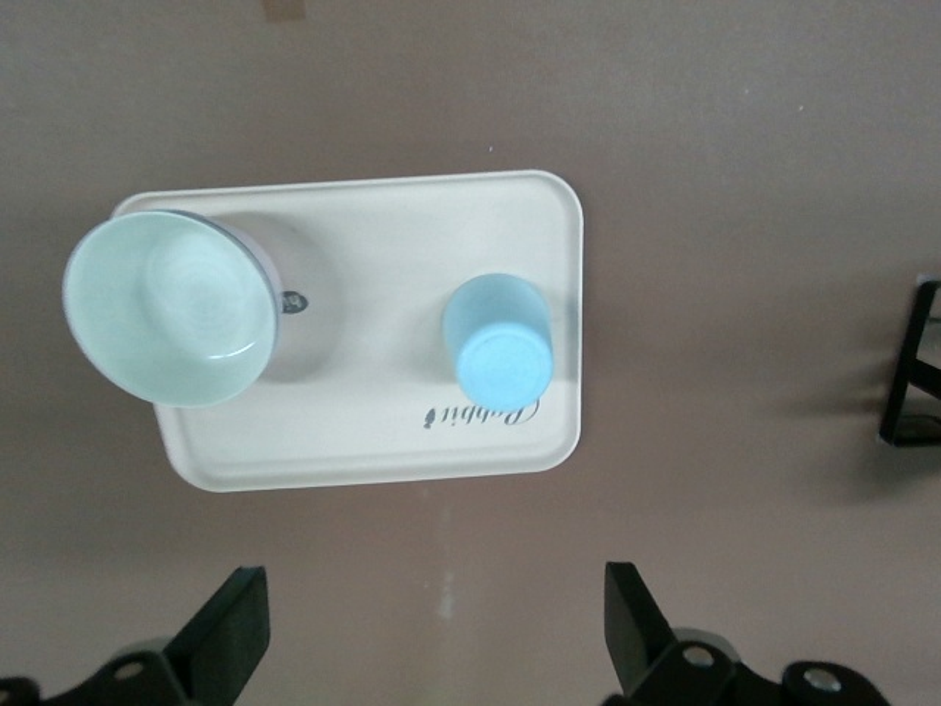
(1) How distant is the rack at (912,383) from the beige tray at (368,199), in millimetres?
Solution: ~412 millimetres
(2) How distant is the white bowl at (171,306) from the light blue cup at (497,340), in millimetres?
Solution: ~217 millimetres
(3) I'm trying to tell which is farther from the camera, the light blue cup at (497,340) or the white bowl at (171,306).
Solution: the white bowl
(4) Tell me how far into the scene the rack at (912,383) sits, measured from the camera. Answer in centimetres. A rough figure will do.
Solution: ~42 centimetres
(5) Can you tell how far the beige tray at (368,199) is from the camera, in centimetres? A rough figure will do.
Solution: ~37 centimetres
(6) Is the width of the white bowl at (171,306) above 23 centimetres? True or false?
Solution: false
